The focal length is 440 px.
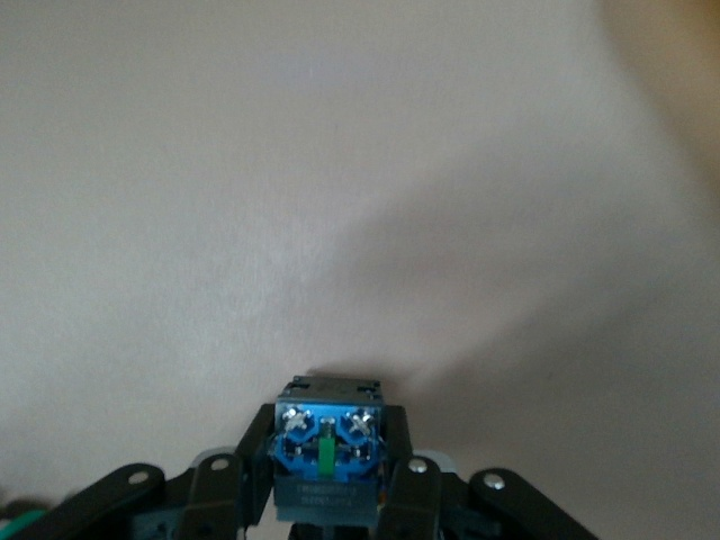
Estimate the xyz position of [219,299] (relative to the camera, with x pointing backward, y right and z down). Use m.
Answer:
(-0.174, -0.057, 0.011)

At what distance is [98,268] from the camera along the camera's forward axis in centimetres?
17.9

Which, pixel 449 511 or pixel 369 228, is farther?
pixel 369 228

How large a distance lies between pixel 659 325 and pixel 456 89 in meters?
0.114

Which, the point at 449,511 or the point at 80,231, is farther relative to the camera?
the point at 80,231

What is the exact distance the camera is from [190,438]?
176 mm

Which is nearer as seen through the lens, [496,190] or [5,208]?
[496,190]

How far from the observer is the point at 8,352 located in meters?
0.184

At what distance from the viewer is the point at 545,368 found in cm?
16.1

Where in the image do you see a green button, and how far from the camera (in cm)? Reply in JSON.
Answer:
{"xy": [329, 450], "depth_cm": 13.6}

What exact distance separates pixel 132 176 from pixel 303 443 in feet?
0.414

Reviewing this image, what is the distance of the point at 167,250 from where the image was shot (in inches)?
6.91

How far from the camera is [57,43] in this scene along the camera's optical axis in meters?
0.179

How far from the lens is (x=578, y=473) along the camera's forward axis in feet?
0.527

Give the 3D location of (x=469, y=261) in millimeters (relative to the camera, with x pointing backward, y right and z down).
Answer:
(-163, 40, -4)

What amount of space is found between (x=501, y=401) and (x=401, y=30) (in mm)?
145

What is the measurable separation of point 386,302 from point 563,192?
76 millimetres

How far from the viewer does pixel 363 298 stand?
0.167m
